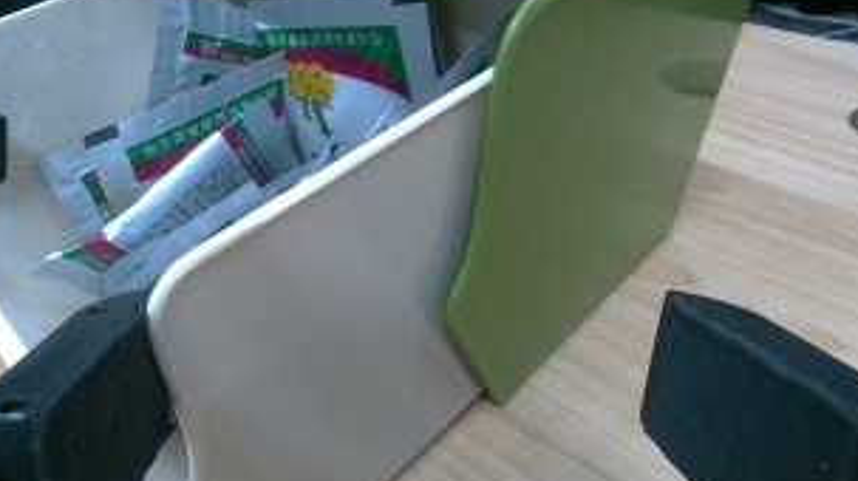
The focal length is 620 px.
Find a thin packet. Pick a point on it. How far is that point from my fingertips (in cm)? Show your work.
Where the fingertips would meet: pixel (393, 332), depth ≈ 11.2 cm
Thin packet: pixel (210, 46), depth ≈ 19.3 cm
Ahead = object depth − fingertip depth = 19.3 − 11.2 = 8.1 cm
Right of the fingertips ≈ -5.1 cm
Down from the fingertips ≈ -8.5 cm
Straight-line distance = √(ahead² + right² + down²) = √(8.1² + (-5.1)² + (-8.5)²) = 12.8 cm
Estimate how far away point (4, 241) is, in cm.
19.1
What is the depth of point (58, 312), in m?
0.202
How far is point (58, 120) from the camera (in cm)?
18.9
